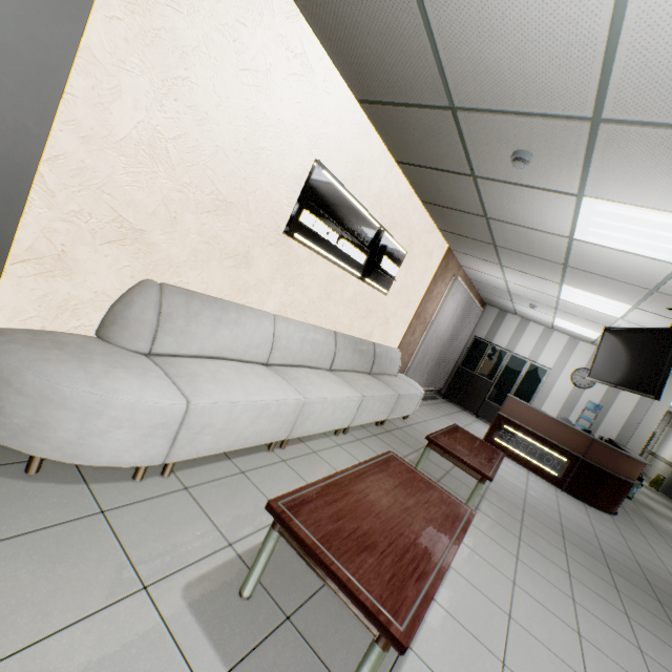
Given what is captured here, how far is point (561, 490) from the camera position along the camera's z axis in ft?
21.3

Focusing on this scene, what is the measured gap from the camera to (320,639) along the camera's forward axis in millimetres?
1673

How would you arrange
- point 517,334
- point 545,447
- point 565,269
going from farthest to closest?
point 517,334, point 545,447, point 565,269

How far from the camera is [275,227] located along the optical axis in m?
3.13

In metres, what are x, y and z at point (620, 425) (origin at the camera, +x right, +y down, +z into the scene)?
(7.39, 2.34, 8.74)

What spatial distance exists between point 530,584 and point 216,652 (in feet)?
9.36

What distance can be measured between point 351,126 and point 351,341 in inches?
103

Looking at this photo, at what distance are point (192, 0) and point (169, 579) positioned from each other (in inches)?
124

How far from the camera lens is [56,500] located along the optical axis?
68.4 inches

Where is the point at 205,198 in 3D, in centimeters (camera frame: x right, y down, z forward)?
(-98, -103, 251)

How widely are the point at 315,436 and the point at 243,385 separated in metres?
1.56

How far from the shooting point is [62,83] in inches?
66.4

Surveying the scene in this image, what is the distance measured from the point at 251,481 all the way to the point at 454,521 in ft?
4.89

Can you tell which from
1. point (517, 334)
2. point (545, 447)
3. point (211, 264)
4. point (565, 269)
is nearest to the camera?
point (211, 264)

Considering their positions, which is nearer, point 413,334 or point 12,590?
point 12,590

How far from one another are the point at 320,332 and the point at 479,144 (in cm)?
248

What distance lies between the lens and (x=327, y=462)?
3.40 meters

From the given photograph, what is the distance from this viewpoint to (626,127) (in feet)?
6.93

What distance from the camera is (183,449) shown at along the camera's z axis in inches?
85.4

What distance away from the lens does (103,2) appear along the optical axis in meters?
1.70

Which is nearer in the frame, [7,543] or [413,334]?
[7,543]

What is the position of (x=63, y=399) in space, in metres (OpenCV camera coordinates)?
(-1.38, 0.32, 1.70)

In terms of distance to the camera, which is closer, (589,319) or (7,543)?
(7,543)
